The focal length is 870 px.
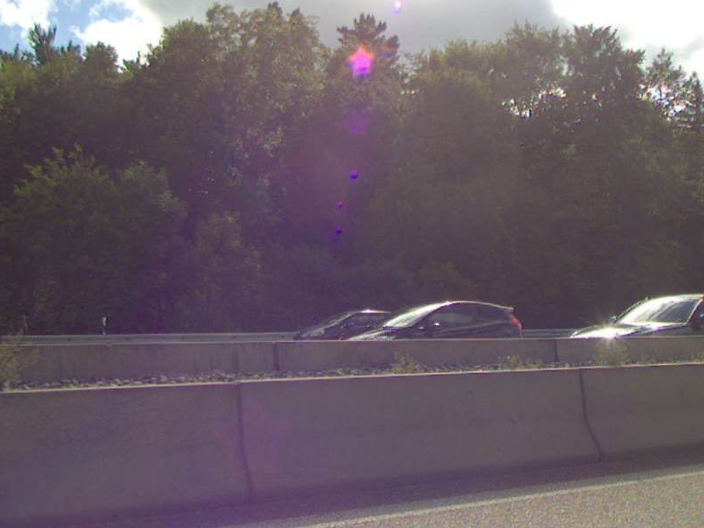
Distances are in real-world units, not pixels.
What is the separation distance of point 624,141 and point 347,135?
2340 centimetres

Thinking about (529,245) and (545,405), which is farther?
(529,245)

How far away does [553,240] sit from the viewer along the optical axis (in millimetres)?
54632

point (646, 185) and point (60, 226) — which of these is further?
point (646, 185)

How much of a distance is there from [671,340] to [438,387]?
487cm

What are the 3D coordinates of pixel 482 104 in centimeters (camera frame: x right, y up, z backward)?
(784, 927, -5318)

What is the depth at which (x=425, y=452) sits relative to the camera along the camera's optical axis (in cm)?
696

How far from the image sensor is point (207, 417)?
6.19m

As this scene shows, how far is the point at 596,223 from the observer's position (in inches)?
2347

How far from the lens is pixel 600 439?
805cm

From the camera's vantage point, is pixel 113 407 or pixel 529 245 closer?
pixel 113 407

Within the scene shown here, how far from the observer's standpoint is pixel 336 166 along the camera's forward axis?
161 feet

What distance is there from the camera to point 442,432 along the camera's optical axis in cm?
720

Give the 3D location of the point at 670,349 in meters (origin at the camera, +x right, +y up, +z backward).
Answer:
(3.85, -1.01, -10.67)

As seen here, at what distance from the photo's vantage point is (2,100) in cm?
4484

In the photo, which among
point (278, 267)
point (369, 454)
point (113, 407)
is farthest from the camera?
point (278, 267)

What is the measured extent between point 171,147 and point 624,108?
3039 centimetres

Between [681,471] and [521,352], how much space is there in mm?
2455

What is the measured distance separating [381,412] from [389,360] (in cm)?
108

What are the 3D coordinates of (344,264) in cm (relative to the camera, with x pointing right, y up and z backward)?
(-35, -1, -4046)

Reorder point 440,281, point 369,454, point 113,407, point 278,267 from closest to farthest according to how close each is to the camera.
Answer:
point 113,407
point 369,454
point 278,267
point 440,281

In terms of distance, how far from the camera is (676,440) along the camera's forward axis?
336 inches

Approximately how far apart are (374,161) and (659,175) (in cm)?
2269
